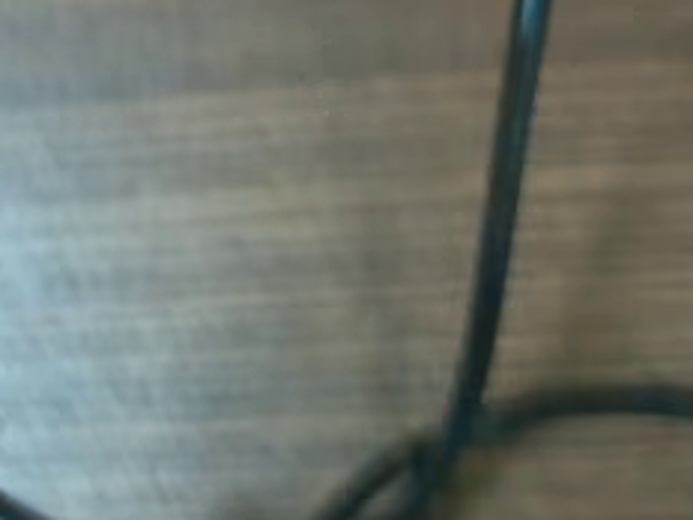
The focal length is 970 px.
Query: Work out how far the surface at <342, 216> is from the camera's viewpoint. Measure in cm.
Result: Depth: 12.3cm.
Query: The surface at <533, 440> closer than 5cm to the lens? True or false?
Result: false
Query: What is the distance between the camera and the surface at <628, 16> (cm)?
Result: That's 11.8cm.
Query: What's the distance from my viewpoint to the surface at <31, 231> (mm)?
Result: About 132mm.
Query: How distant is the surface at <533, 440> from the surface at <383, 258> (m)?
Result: Roughly 0.029m in a straight line.
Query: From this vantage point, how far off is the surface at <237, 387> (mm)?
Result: Roughly 124mm.
